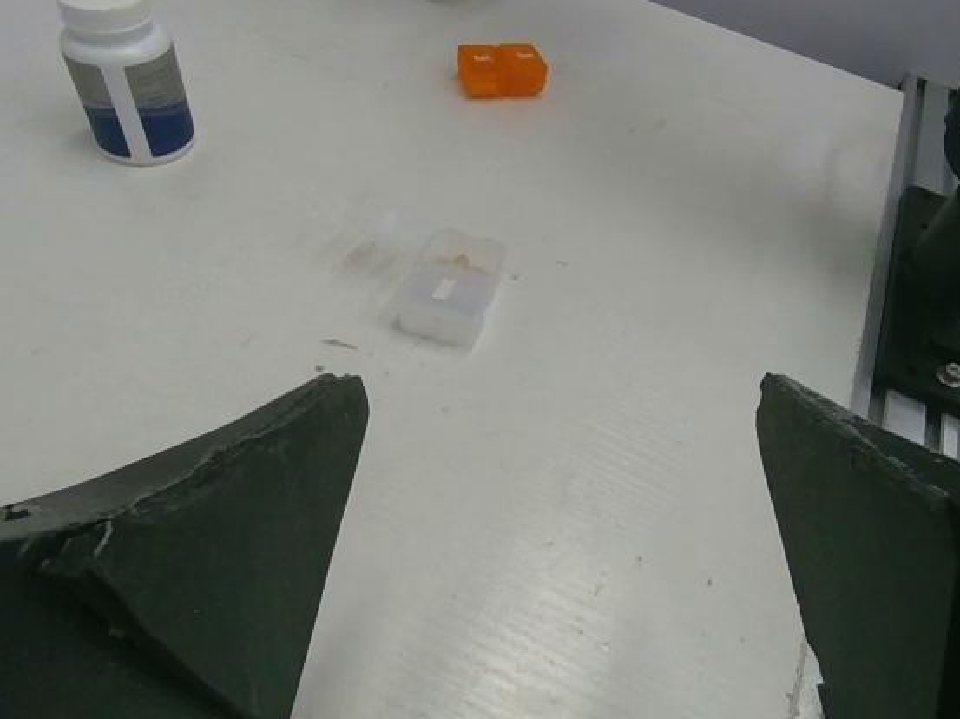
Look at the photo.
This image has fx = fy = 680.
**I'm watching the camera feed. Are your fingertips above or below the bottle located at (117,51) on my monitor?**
below

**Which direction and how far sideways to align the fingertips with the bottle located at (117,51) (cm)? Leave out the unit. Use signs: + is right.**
-22.0

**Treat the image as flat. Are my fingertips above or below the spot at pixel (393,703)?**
above

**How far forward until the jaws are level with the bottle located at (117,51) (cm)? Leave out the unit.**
22.6

